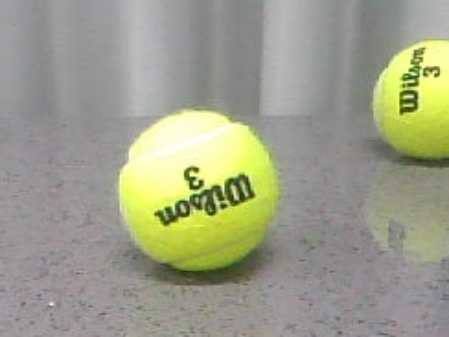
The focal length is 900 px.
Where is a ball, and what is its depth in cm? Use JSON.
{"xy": [437, 96], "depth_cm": 49.2}
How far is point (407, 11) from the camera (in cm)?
62.3
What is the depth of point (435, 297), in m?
0.360
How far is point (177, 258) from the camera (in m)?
0.366
